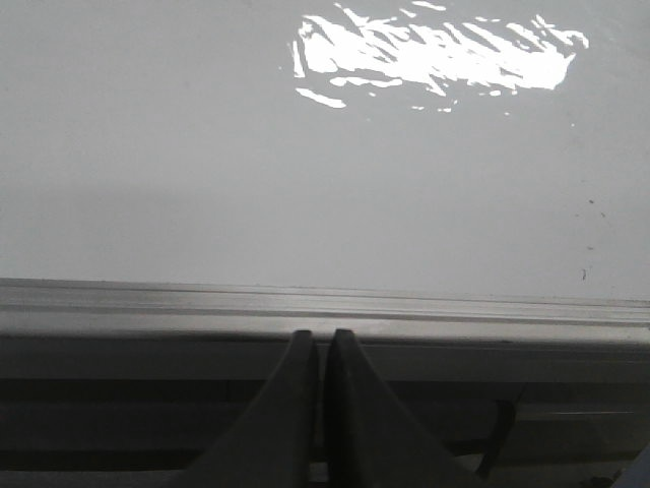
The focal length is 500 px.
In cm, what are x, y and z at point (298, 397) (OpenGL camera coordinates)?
(-0.5, -2.9, -8.3)

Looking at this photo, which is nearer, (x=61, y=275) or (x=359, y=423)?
(x=359, y=423)

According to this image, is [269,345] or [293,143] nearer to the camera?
[269,345]

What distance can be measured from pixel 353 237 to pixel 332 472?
10.9 centimetres

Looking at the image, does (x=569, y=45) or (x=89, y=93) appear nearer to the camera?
(x=89, y=93)

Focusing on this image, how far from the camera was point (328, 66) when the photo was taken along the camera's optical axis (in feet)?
0.676

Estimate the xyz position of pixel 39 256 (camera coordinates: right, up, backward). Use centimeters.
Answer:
(-10.1, -1.2, -17.9)

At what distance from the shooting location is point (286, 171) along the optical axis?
0.198 m

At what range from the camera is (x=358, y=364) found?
0.094m

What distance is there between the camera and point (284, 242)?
0.194 meters

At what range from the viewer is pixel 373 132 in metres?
0.206

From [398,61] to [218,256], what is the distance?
0.360 ft

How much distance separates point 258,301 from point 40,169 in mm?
92

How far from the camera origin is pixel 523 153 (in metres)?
0.215

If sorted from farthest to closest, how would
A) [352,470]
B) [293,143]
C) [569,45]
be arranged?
[569,45] > [293,143] > [352,470]

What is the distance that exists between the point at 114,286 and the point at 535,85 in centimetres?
19.0

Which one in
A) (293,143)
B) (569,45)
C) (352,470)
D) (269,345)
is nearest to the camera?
(352,470)

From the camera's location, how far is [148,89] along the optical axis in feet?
0.636

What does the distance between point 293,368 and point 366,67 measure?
15.0 cm

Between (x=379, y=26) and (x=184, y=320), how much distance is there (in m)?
0.141

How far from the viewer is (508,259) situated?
0.209 m

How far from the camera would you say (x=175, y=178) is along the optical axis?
0.190 meters

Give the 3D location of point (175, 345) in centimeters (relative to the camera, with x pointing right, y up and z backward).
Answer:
(-5.1, -4.1, -16.9)
